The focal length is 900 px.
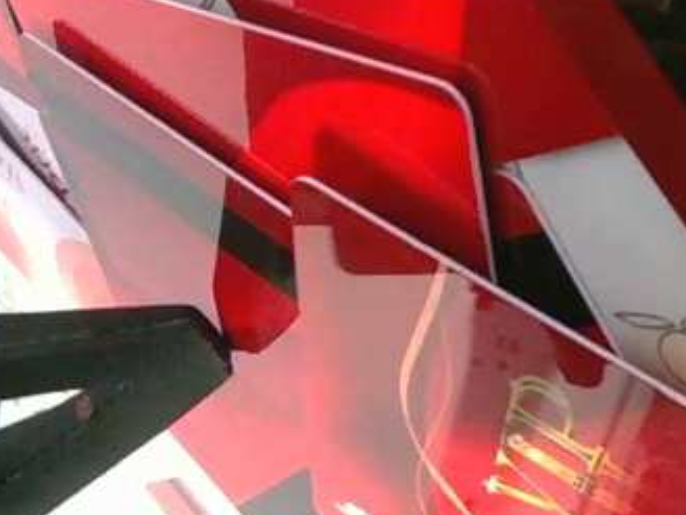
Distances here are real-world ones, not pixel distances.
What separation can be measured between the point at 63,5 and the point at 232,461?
10.5cm

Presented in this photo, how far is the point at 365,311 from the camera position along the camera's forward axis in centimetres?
11.2

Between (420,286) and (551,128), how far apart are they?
33 millimetres

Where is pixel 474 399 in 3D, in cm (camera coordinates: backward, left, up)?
(-10.4, -1.5, -1.7)

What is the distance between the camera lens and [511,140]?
7.5 centimetres

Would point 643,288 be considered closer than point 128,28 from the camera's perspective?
Yes

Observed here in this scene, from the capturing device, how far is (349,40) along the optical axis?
85 mm

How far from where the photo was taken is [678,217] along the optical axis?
0.06 m

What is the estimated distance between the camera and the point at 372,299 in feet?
0.36

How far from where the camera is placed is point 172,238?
148 mm

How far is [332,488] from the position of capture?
163mm

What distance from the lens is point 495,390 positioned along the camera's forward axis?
10.0cm

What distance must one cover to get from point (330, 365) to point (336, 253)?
2.6 centimetres

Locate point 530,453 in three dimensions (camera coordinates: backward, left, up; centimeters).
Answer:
(-10.2, -2.2, -2.3)

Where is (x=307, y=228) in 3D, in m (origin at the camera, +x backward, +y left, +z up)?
(-0.111, 0.004, 0.004)

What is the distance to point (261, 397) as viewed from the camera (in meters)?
0.16

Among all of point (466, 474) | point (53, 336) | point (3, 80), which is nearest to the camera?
point (466, 474)

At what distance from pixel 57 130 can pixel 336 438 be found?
0.07m

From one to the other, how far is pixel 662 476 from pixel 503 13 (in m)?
0.05

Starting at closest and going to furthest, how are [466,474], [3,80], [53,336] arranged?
[466,474] < [53,336] < [3,80]

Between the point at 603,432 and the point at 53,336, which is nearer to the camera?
the point at 603,432

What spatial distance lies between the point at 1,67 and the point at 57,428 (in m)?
0.06

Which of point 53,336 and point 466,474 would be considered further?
point 53,336
